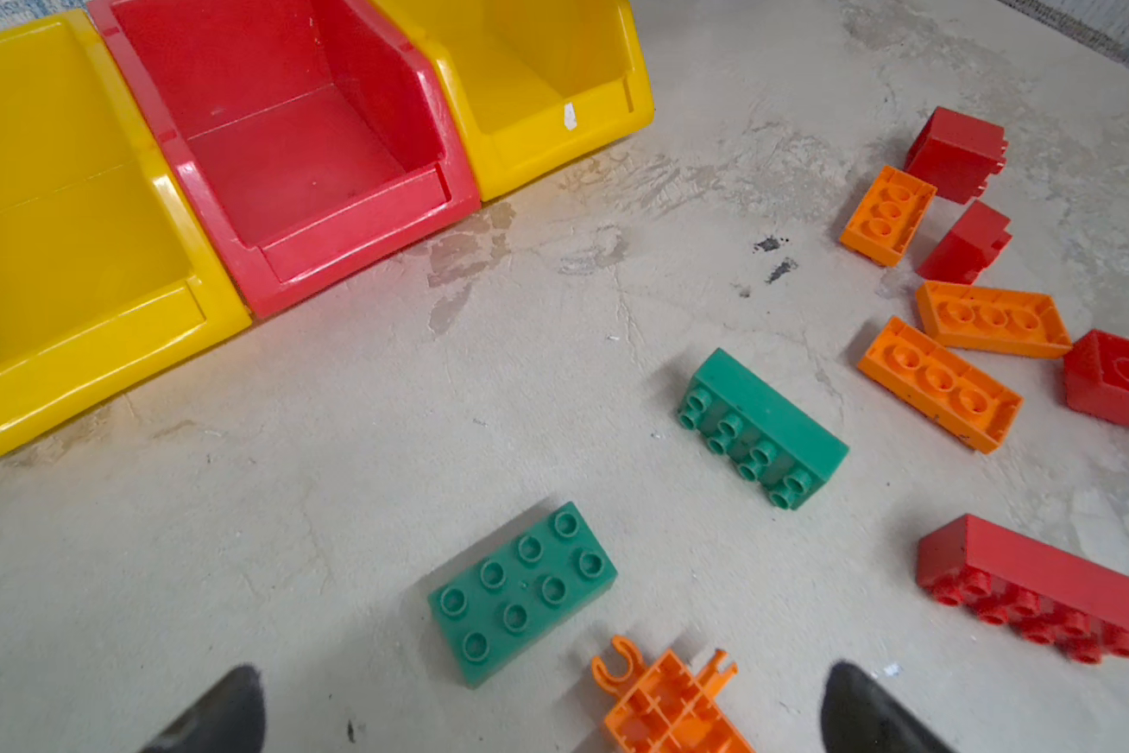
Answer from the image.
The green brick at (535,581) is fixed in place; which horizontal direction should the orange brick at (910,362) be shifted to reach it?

left

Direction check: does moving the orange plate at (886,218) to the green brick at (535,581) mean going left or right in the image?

left

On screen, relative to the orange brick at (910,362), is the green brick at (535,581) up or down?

down

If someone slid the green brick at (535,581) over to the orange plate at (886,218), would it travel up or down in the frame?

up

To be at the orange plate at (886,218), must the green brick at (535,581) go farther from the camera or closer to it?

farther

